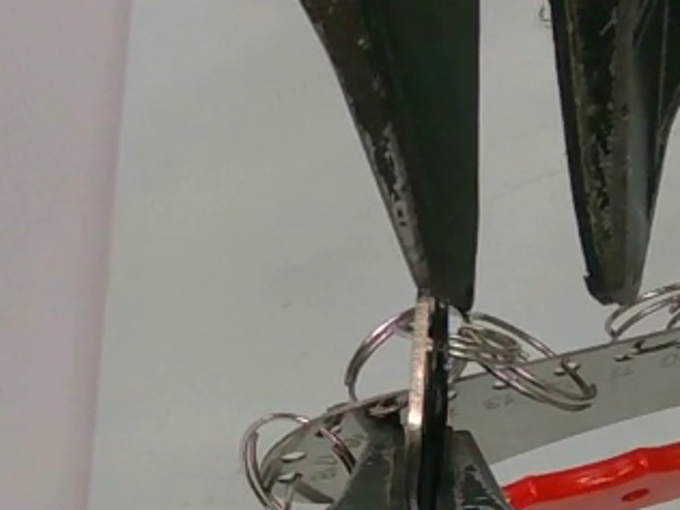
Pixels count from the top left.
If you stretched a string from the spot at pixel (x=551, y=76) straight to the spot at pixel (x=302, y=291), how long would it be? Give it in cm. 21.2 cm
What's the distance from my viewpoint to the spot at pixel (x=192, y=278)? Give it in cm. 69.3 cm
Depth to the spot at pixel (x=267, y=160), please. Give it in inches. 25.8 in
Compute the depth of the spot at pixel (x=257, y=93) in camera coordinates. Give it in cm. 68.4 cm
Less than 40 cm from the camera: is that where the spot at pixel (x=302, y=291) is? no
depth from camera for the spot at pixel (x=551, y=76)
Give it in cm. 48.8 cm
